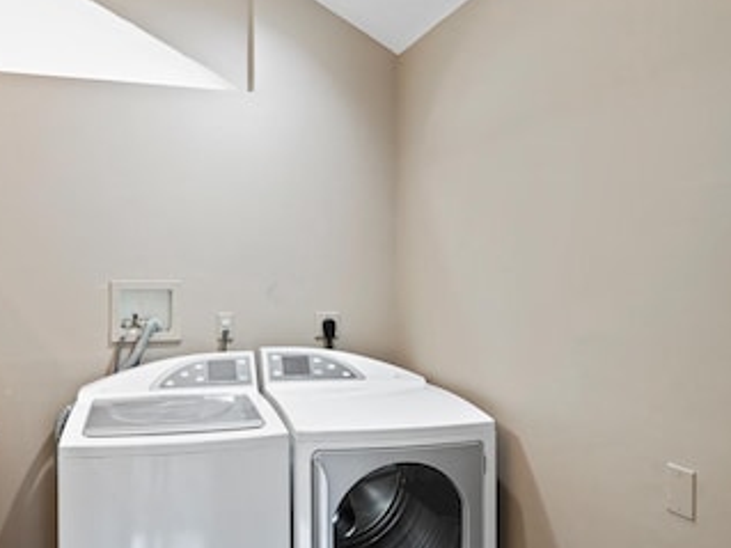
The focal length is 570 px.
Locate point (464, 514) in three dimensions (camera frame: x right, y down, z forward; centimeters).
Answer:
(28, 75, 185)

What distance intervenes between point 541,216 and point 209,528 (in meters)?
1.32

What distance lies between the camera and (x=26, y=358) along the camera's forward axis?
200 centimetres

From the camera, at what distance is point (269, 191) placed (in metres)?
2.41

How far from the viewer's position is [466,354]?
219 centimetres

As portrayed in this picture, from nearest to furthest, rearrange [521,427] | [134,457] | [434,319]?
[134,457] → [521,427] → [434,319]

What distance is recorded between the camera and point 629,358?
5.14 feet

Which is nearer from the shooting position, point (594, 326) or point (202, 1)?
point (594, 326)

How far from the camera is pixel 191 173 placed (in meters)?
2.26

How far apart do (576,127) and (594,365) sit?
0.65 m

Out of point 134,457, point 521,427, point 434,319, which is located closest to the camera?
point 134,457

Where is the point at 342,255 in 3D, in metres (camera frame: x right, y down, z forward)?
(-0.13, -0.08, 2.55)

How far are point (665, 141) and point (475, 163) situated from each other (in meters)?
0.73

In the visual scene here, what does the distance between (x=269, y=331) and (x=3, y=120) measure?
133cm

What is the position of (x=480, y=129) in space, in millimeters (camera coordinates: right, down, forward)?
(367, -500, 2115)

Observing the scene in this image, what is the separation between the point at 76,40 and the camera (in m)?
2.42

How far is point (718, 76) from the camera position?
1368 millimetres

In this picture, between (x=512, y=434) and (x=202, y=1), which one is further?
(x=202, y=1)

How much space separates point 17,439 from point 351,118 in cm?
193

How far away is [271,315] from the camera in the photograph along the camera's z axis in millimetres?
2404

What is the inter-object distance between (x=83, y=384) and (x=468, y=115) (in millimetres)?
1765

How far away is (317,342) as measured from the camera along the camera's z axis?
250 centimetres
